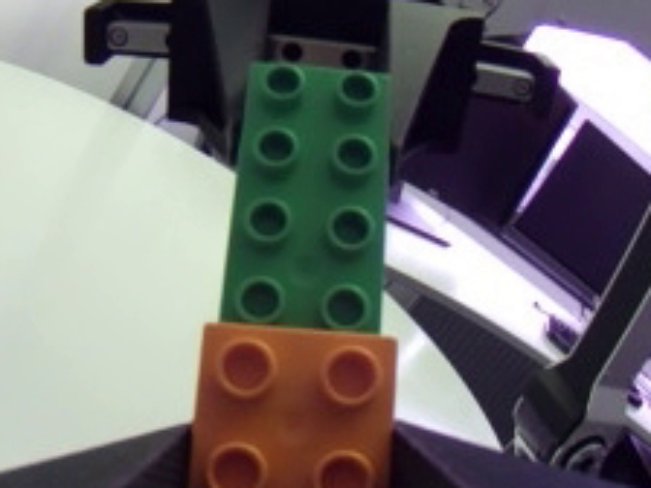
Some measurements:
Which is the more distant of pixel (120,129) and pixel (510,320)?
Pixel (510,320).
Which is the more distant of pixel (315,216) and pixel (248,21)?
Pixel (248,21).
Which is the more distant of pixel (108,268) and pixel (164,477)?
Pixel (108,268).
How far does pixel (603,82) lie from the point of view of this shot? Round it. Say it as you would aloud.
Two hundred thirty-four centimetres.
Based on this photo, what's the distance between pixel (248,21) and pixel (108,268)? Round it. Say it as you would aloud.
Forty-five centimetres.
